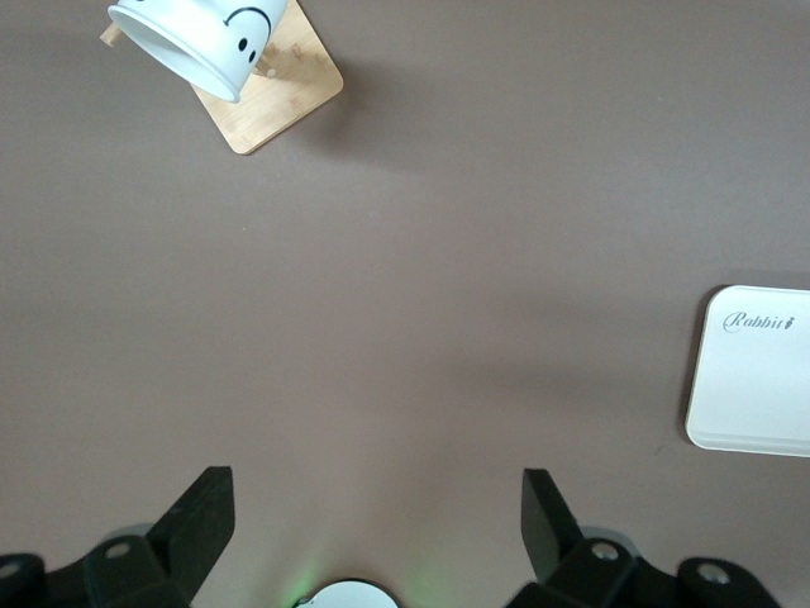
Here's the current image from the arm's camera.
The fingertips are 482 mm off the table.
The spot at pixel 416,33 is 0 mm above the table.
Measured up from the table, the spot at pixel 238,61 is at 262 mm.
